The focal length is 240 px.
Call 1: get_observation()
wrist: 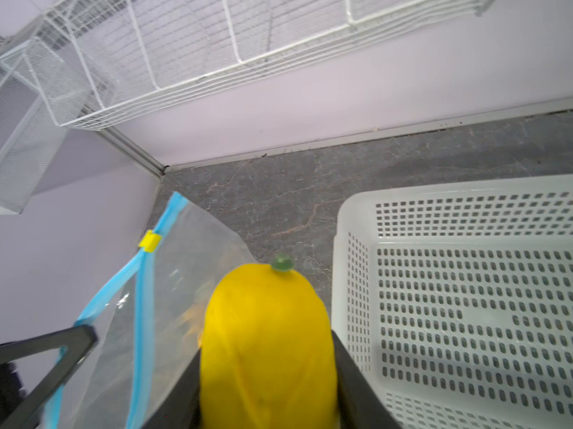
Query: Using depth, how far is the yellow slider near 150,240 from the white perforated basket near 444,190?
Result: approximately 13.6 inches
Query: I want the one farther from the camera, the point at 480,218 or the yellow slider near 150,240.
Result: the point at 480,218
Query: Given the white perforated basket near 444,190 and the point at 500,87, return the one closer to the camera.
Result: the white perforated basket near 444,190
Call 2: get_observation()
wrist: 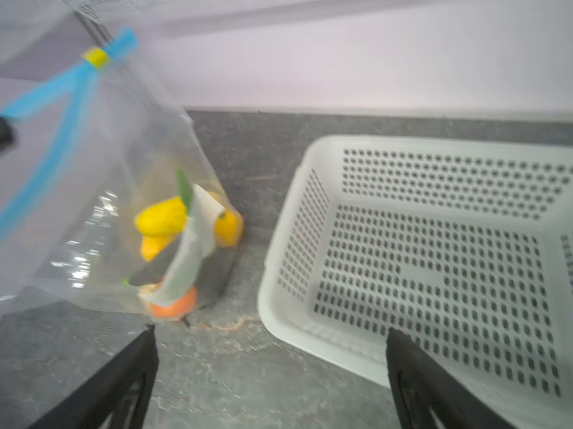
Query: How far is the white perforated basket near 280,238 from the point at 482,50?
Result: approximately 17.2 inches
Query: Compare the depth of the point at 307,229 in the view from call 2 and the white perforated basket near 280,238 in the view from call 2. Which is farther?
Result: the point at 307,229 in the view from call 2
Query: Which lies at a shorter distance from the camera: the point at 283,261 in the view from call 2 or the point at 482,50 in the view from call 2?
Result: the point at 283,261 in the view from call 2
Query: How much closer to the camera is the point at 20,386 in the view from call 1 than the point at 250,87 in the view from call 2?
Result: 16.5 inches
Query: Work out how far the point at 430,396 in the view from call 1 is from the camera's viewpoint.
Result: approximately 12.9 inches
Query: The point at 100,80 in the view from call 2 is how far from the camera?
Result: approximately 7.0 inches
